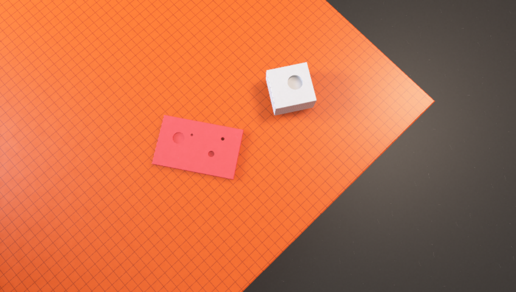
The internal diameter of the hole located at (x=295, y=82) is 1.1 inches.
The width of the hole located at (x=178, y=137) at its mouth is 0.8 inches.
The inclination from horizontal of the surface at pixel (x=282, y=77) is 0°.
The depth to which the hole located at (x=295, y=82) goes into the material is 0.3 inches.
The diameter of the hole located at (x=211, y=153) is 0.4 inches.
